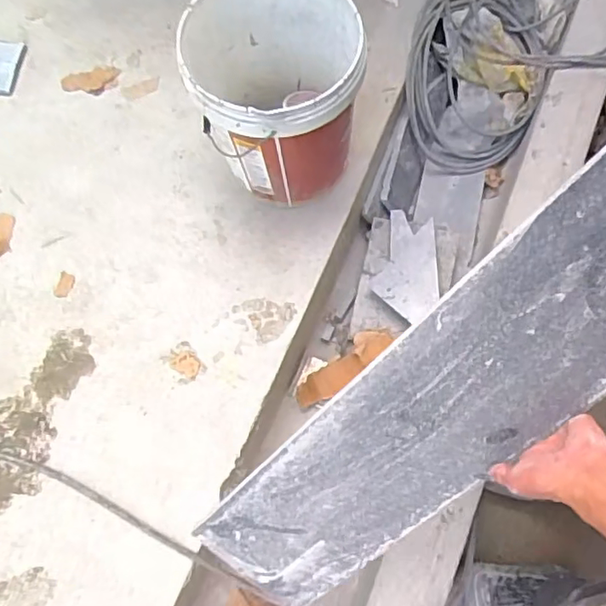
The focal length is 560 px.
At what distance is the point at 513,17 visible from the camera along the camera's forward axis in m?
1.474

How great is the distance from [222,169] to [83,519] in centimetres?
76.2

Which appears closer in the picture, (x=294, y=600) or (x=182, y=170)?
(x=294, y=600)

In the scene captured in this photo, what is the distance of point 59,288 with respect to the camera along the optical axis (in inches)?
47.53

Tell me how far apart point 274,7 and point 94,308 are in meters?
0.685

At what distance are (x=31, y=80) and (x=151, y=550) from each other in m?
1.126

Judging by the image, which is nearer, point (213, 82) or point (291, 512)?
point (291, 512)

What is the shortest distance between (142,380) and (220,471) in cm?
24.3

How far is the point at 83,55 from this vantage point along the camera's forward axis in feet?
4.723

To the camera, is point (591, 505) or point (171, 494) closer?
point (591, 505)

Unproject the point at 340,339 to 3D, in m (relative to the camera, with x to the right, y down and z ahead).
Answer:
(0.089, 0.085, 1.307)

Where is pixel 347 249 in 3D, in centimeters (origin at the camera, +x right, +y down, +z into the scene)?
(10.7, -12.4, 133.8)

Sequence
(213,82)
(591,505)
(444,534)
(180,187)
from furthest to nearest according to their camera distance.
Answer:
(180,187) → (213,82) → (444,534) → (591,505)

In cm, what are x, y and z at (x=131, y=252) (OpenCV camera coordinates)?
(-36.1, -10.5, 123.1)

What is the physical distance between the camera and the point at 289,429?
1.217m

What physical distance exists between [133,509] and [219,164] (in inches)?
28.87

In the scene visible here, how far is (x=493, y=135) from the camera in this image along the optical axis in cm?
141.1

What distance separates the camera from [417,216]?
4.577 feet

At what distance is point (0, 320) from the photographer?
47.38 inches

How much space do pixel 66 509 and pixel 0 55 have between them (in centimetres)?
108.5

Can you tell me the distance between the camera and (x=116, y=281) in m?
1.209

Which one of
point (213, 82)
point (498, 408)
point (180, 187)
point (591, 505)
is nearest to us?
point (591, 505)

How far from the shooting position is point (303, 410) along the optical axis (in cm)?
123.8
